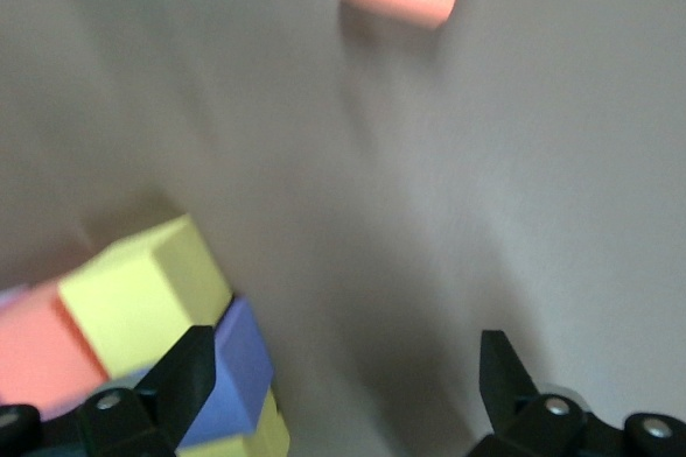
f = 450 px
Operator: Find: distance between gripper tips and the yellow cube at column 146, row 288.
(1) 14 cm
(2) 43 cm
(3) 25 cm
(4) 8 cm
Robot: 1
